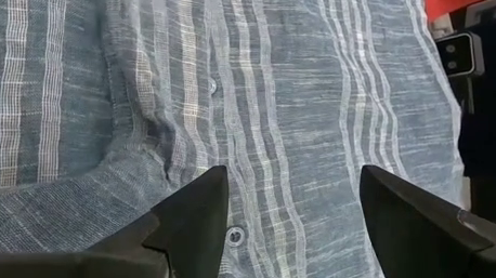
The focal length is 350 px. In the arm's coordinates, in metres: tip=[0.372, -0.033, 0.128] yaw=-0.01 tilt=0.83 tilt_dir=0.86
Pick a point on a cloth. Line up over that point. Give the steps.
Cloth: at (199, 47)
Going straight down, the gripper lands at: (164, 197)
Gap right in the image: about 0.013 m
Gap up in the image: about 0.094 m
Image right, in the arm's axes = (cos(yaw), sin(yaw)) = (cos(-0.01), sin(-0.01)) = (1.000, -0.010)
Image up, in the arm's axes = (-sin(yaw), cos(yaw)) = (0.010, 1.000)
Move = gap right * image right + gap up * image up = 0.013 * (1.000, -0.010) + 0.094 * (0.010, 1.000) = (0.014, 0.094) m
New position = tip + move = (0.372, -0.033) + (0.014, 0.094) = (0.386, 0.061) m
Distance to move = sqrt(0.014^2 + 0.094^2) = 0.095 m
Lined up before the move (within 0.02 m)? 0.095 >= 0.02, so no
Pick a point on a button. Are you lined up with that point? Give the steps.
Button: at (235, 233)
Going straight down, the gripper lands at: (164, 197)
Gap right in the image: about 0.051 m
Gap up in the image: about -0.020 m
Image right, in the arm's axes = (cos(yaw), sin(yaw)) = (cos(-0.01), sin(-0.01)) = (1.000, -0.010)
Image up, in the arm's axes = (-sin(yaw), cos(yaw)) = (0.010, 1.000)
Move = gap right * image right + gap up * image up = 0.051 * (1.000, -0.010) + (-0.020) * (0.010, 1.000) = (0.051, -0.021) m
New position = tip + move = (0.372, -0.033) + (0.051, -0.021) = (0.423, -0.054) m
Distance to move = sqrt(0.051^2 + (-0.021)^2) = 0.055 m
Lined up (within 0.02 m)? 0.055 >= 0.02, so no
